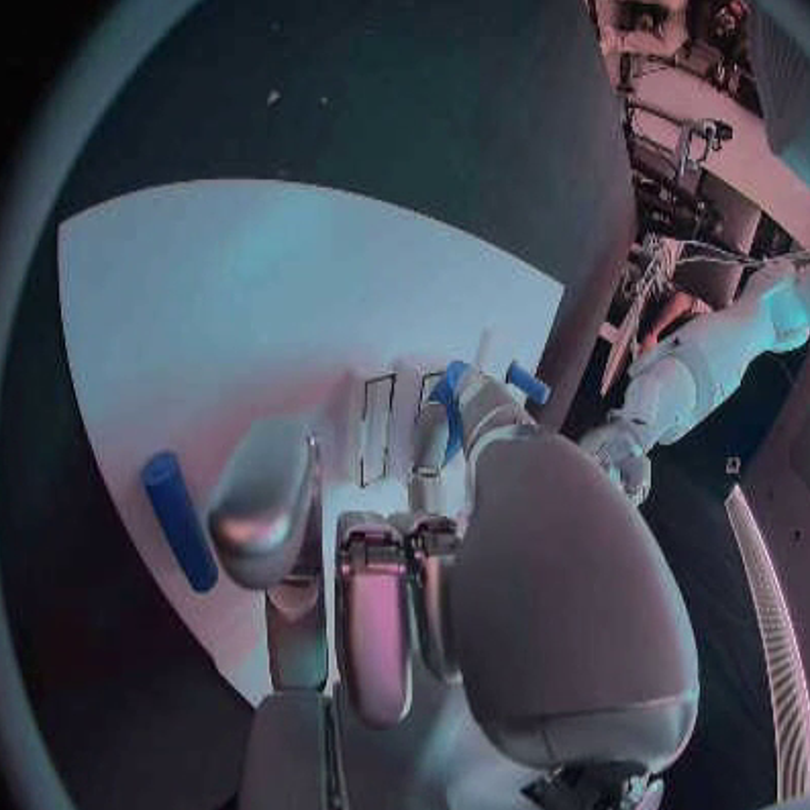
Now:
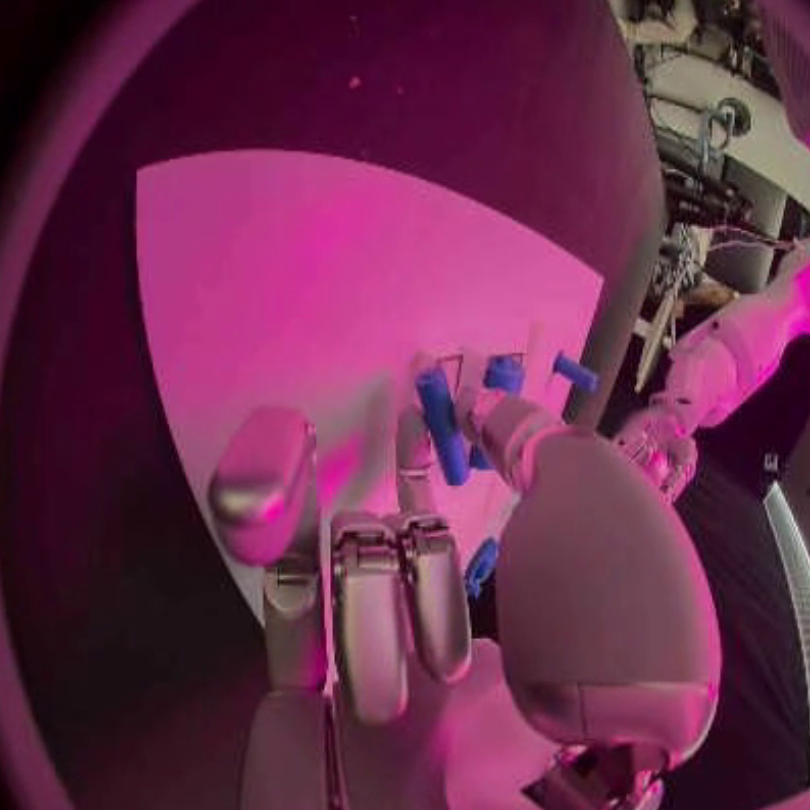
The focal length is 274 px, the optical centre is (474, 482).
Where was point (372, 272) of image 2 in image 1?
[296, 295]
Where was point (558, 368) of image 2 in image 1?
[510, 379]
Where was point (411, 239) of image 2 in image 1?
[340, 256]
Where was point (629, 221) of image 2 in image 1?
[595, 230]
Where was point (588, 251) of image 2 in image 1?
[548, 261]
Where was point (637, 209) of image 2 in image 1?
[605, 218]
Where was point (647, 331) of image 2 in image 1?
[614, 335]
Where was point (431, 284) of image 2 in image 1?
[364, 302]
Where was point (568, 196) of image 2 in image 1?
[526, 204]
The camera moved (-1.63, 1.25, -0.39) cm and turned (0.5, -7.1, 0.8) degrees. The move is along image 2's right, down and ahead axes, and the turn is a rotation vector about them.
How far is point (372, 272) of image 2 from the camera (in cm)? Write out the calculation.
Same point in image 1: (296, 295)
Lens distortion: too large to triangulate
Estimated depth: about 9.4 cm
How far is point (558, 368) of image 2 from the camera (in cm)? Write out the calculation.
Same point in image 1: (510, 379)
Lens distortion: too large to triangulate
Estimated depth: about 26.0 cm
